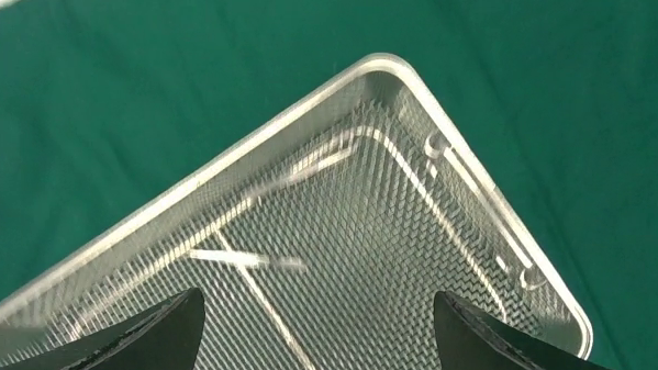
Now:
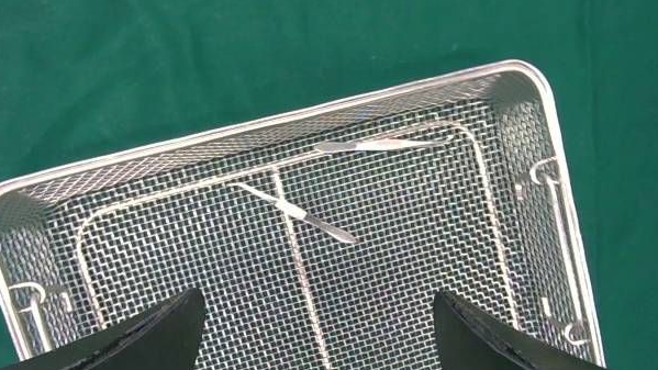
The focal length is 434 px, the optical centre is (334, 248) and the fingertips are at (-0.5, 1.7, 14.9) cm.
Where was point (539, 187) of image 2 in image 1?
[440, 156]
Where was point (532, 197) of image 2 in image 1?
[442, 167]
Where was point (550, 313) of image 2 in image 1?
[507, 268]
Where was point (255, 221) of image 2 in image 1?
[215, 282]
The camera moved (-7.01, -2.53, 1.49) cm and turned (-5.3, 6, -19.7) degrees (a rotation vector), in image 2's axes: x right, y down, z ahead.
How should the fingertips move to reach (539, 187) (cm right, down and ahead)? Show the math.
Match in image 1: (440, 156)
Lens distortion: small
Without the rotation = (440, 156) rotated by (5.3, -6, 19.7) degrees = (427, 150)
Disparity in x = 427 - 539 = -112 px
Pixels from centre = 427 - 334 = 93 px
Depth = (focal length × move right - pixels from centre × move ahead) / disparity = (434 × (-7.01) - 93 × 1.49) / (-112) = (-3042.34 - 138.57) / (-112) = -3180.91 / (-112) = 28.4 cm
Right of the camera = (x - centre x) × depth / focal length = (539 - 334) × 28.4 / 434 = 13.4 cm
Down from the camera = (y - centre y) × depth / focal length = (187 - 248) × 28.4 / 434 = -4.0 cm
From the fingertips = (right, down, depth) - fingertips = (13.4, -4.0, 28.4) - (-0.5, 1.7, 14.9) = (13.9, -5.7, 13.5) cm
Would the fingertips close on that exact spot? no
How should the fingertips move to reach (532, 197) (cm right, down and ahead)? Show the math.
Match in image 1: (442, 167)
Lens distortion: small
Without the rotation = (442, 167) rotated by (5.3, -6, 19.7) degrees = (425, 161)
Disparity in x = 425 - 532 = -107 px
Pixels from centre = 425 - 334 = 91 px
Depth = (focal length × move right - pixels from centre × move ahead) / disparity = (434 × (-7.01) - 91 × 1.49) / (-107) = (-3042.34 - 135.59) / (-107) = -3177.93 / (-107) = 29.7 cm
Right of the camera = (x - centre x) × depth / focal length = (532 - 334) × 29.7 / 434 = 13.5 cm
Down from the camera = (y - centre y) × depth / focal length = (197 - 248) × 29.7 / 434 = -3.5 cm
From the fingertips = (right, down, depth) - fingertips = (13.5, -3.5, 29.7) - (-0.5, 1.7, 14.9) = (14.0, -5.2, 14.8) cm
Would the fingertips close on that exact spot? no
